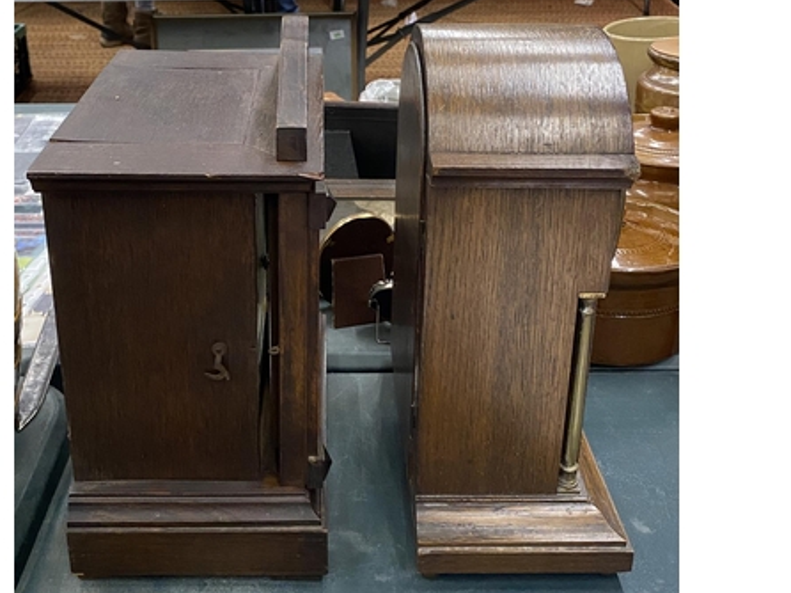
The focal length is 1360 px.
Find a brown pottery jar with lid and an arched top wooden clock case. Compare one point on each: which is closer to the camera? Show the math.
Brown pottery jar with lid: pixel (641, 290), depth ≈ 116.9 cm
Arched top wooden clock case: pixel (504, 292), depth ≈ 98.5 cm
Compare the depths: 98.5 < 116.9
Closer to the camera: arched top wooden clock case
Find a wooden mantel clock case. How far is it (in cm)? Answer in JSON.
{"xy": [194, 309], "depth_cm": 97.5}
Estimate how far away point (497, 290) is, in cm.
98.4
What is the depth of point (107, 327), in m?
0.978
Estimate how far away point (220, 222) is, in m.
0.950
